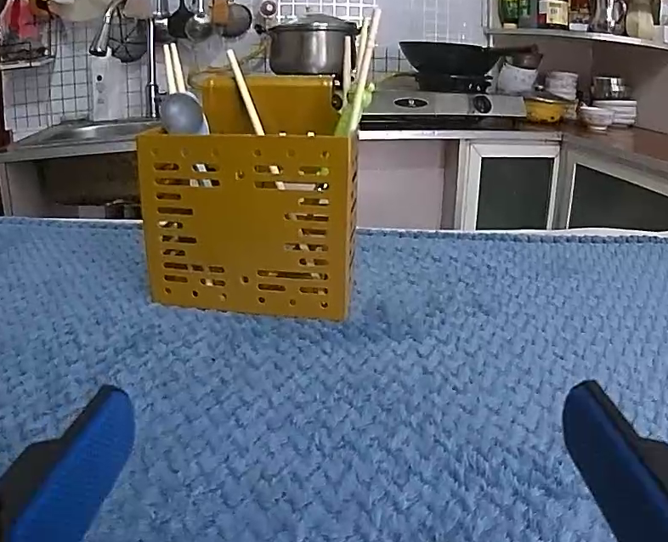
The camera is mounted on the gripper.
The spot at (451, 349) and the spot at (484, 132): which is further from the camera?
It would be the spot at (484, 132).
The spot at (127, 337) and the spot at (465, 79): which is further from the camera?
It would be the spot at (465, 79).
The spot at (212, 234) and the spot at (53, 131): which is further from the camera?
It would be the spot at (53, 131).
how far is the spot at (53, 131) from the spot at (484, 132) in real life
About 126.5 cm apart.
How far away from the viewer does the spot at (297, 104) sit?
Roughly 39.3 cm.
